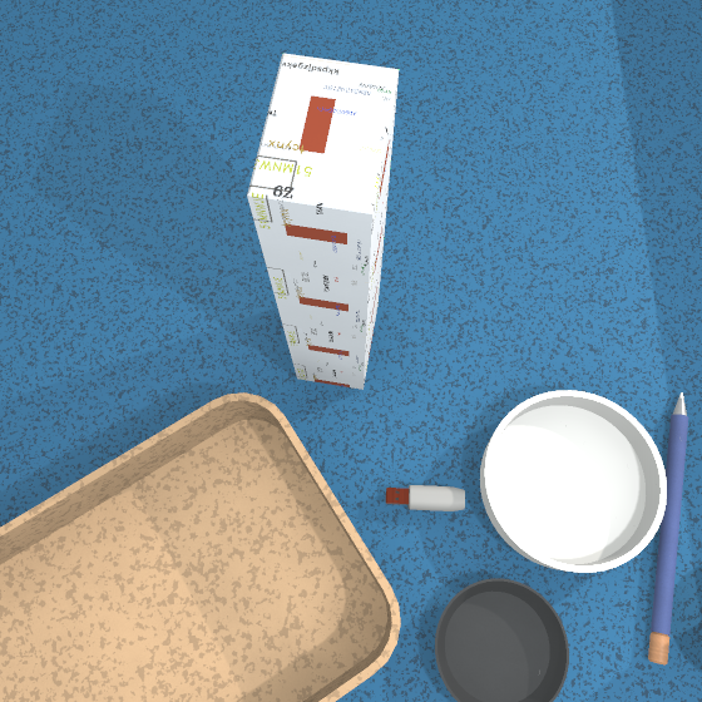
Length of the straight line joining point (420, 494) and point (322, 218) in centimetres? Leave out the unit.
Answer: 19.5
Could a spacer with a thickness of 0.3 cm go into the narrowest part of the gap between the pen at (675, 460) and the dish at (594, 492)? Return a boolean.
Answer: true
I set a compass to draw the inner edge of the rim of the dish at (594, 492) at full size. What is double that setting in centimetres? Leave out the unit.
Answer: 8.6
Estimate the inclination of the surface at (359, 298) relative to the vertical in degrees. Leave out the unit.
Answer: 0
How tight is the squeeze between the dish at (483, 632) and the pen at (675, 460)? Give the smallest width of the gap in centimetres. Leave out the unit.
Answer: 4.3
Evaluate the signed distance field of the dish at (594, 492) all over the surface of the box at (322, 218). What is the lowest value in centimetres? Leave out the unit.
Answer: 7.3
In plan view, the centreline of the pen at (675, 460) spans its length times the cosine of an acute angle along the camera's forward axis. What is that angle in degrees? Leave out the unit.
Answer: 14
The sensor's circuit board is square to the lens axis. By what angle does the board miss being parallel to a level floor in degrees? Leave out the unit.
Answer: 18
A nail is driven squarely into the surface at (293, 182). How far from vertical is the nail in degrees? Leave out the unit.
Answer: 0
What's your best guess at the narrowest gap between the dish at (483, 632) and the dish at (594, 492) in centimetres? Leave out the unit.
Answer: 1.3
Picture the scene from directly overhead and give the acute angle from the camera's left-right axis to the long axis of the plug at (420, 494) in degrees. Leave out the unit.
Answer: 3
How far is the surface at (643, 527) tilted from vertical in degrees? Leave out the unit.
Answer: 6
